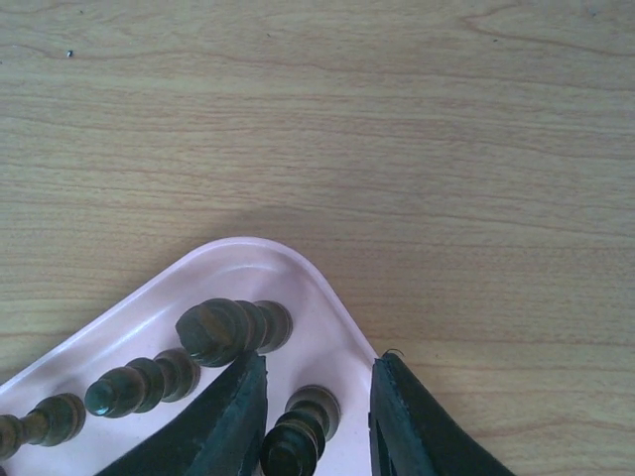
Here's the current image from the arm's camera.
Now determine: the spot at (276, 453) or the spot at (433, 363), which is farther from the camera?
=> spot at (433, 363)
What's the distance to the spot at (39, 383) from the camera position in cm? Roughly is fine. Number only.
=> 14
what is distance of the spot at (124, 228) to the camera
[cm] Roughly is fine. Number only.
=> 15
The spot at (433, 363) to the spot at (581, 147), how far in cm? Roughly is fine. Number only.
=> 9
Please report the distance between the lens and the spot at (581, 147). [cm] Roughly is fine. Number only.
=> 13
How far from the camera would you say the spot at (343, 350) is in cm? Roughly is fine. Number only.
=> 13
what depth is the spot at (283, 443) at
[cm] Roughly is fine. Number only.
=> 8
